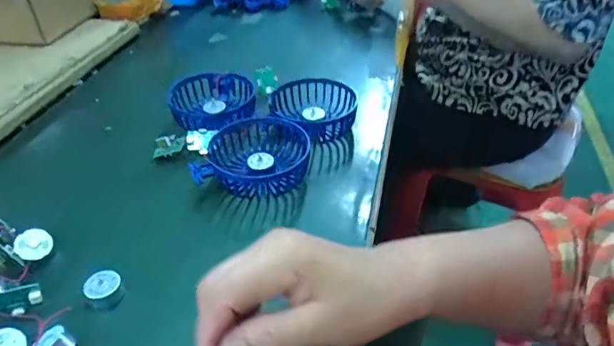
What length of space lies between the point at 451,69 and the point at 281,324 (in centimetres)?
65.9

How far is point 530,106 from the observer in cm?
74.5

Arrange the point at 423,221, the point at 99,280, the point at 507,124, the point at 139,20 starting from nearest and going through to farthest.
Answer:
the point at 99,280 → the point at 139,20 → the point at 507,124 → the point at 423,221

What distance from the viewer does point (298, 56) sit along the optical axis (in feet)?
2.339

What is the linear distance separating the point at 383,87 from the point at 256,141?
0.184 m

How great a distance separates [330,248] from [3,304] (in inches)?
8.74

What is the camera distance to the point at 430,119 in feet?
2.731

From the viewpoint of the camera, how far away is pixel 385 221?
1.265m

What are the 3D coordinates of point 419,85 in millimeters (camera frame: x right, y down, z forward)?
(192, -149, 815)

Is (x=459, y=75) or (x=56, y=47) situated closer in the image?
(x=56, y=47)

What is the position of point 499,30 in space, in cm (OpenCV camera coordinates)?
(25.1, -18.6, 62.4)

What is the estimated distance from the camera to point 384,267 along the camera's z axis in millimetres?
278

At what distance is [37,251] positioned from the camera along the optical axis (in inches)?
13.84

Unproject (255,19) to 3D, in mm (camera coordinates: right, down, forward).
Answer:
(-80, -240, 749)

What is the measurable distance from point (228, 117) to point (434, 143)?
20.05 inches

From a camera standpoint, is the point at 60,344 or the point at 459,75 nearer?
the point at 60,344

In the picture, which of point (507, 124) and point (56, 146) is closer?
point (56, 146)

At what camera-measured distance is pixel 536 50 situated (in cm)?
64.9

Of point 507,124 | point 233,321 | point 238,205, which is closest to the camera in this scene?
point 233,321

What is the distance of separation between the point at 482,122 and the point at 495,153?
0.088m

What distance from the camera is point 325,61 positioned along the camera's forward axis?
66.8cm

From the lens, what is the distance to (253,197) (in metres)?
0.402

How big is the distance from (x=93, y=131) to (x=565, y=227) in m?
0.456
